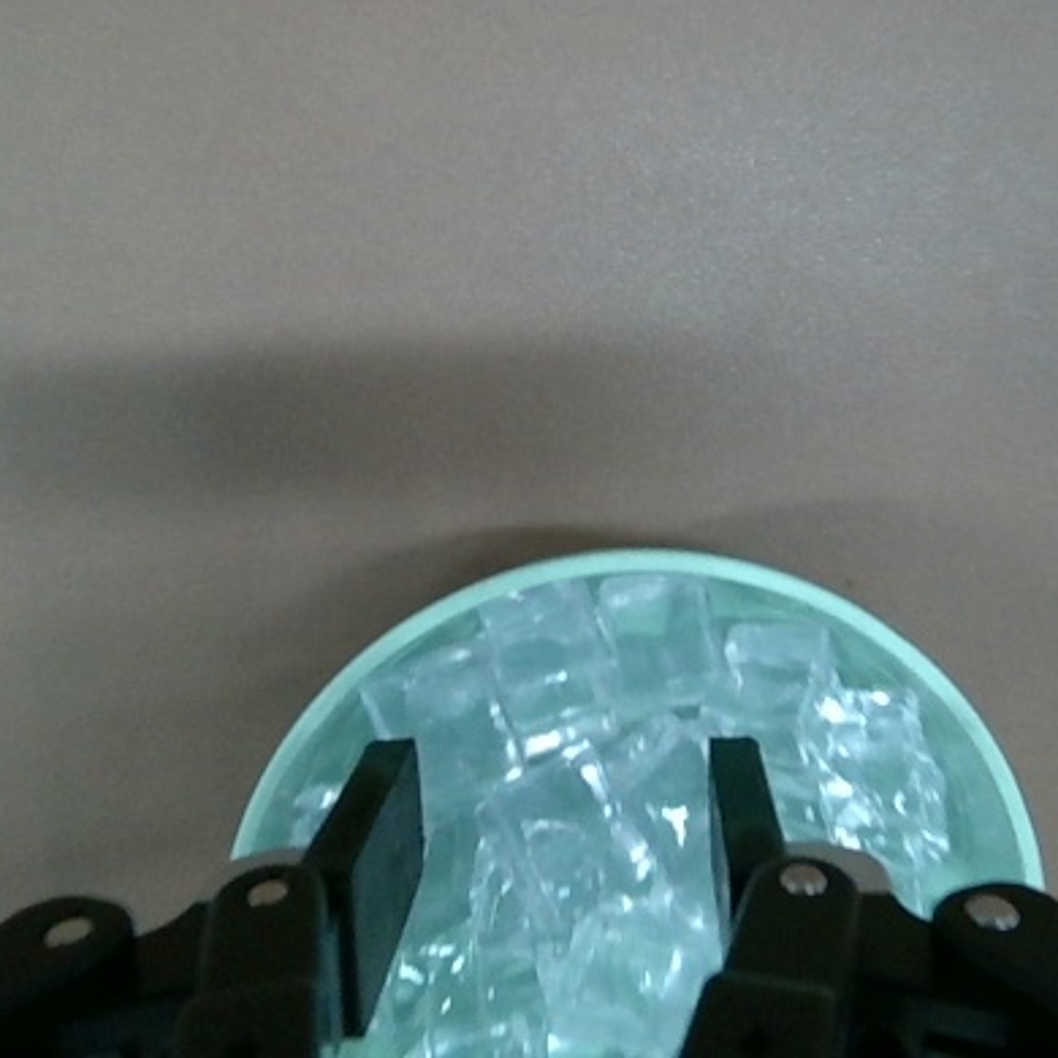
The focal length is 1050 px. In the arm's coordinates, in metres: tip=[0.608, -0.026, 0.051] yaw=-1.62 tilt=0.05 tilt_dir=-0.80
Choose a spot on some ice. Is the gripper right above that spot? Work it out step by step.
Ice: pixel (554, 665)
Spot straight below the gripper: (562, 765)
Offset right in the picture ≈ -0.001 m
Offset up in the picture ≈ 0.017 m
Picture right, in the arm's axes = (cos(yaw), sin(yaw)) = (cos(-1.62), sin(-1.62)) = (-0.049, -0.999)
Picture up, in the arm's axes = (-sin(yaw), cos(yaw)) = (0.999, -0.049)
Move = offset right × picture right + offset up × picture up = -0.001 × (-0.049, -0.999) + 0.017 × (0.999, -0.049) = (0.017, 0.000) m
Target = tip + move = (0.608, -0.026) + (0.017, 0.000) = (0.625, -0.026) m
Length of the move = √(0.017² + 0.000²) = 0.017 m
Lined up (within 0.02 m)? 0.017 < 0.02, so yes
